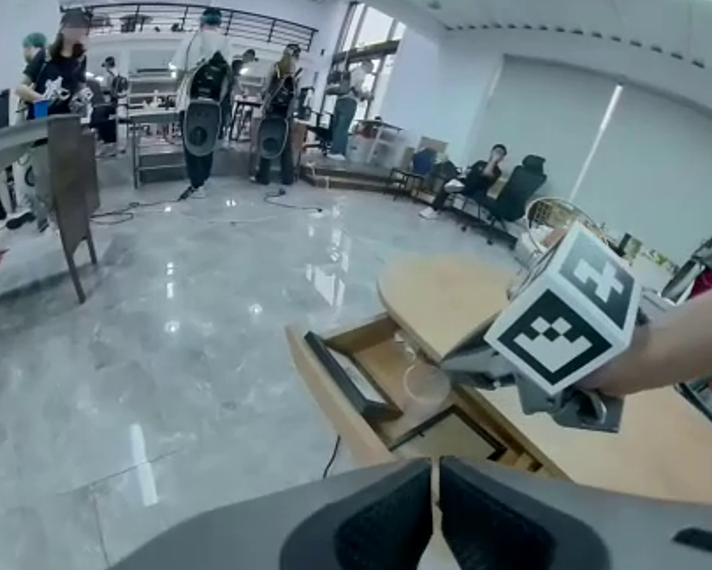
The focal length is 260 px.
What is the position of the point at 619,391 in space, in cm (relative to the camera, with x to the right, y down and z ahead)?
(19.6, 7.5, 12.5)

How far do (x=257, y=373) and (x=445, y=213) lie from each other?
3.39 m

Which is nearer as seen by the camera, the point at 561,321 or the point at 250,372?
the point at 561,321

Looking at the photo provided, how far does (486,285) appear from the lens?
570mm

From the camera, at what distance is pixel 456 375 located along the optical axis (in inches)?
9.28

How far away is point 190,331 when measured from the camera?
0.94 m

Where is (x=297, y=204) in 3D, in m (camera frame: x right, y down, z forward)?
(-0.532, -0.720, 2.489)

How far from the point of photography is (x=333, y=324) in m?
1.08

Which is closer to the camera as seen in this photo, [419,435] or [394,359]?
[419,435]

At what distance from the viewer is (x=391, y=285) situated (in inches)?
19.29

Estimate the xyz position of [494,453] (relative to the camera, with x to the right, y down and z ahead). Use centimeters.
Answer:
(18.5, 23.5, 28.7)

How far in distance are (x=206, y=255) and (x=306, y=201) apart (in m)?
1.39

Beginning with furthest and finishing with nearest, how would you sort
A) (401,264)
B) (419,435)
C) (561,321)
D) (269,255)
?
(269,255) > (401,264) > (419,435) > (561,321)

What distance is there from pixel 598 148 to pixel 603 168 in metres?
0.25

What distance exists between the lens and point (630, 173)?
1.91 meters

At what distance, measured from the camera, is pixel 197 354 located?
858 millimetres

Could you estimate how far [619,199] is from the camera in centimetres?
205.1

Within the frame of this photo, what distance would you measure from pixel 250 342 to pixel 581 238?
3.239ft

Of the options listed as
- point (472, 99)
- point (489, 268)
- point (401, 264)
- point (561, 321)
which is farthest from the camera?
point (472, 99)

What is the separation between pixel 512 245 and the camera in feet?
9.64

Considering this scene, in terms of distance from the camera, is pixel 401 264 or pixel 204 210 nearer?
pixel 401 264

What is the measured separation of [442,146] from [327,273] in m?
3.50

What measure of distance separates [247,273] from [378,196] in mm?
2611
